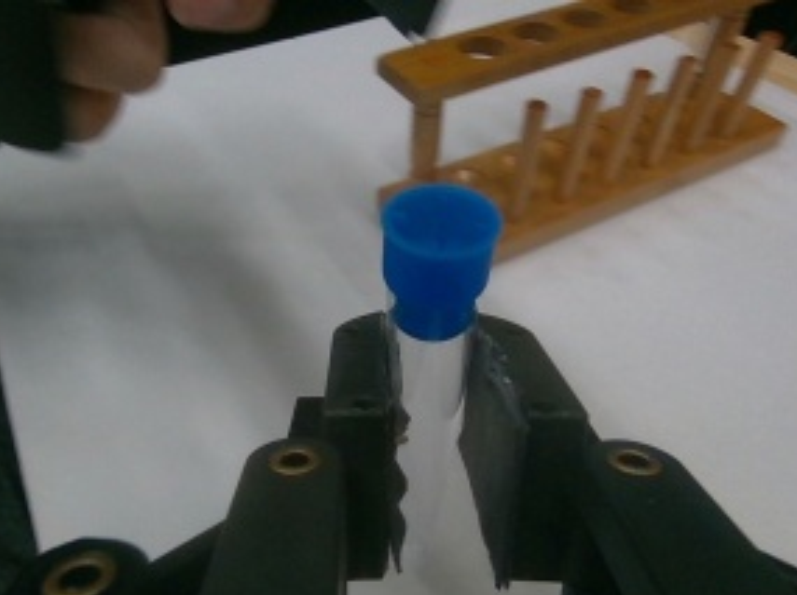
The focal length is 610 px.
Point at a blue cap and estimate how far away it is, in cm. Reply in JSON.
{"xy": [440, 258], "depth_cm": 6.8}
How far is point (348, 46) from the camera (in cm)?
46.7
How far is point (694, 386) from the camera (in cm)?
24.6
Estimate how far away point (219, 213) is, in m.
0.328
